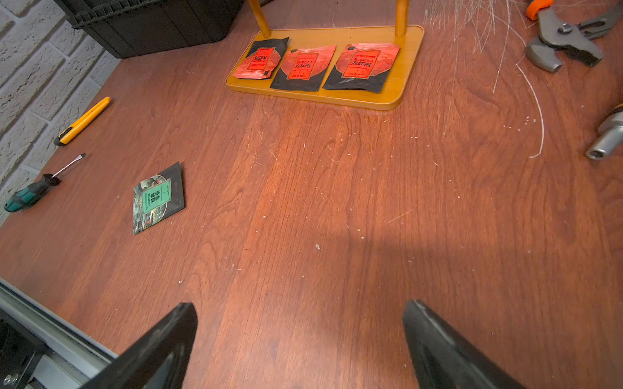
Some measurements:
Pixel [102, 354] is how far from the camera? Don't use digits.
Twenty-five centimetres
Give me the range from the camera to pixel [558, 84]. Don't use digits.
Twenty-three centimetres
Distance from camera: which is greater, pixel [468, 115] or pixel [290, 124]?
Pixel [290, 124]
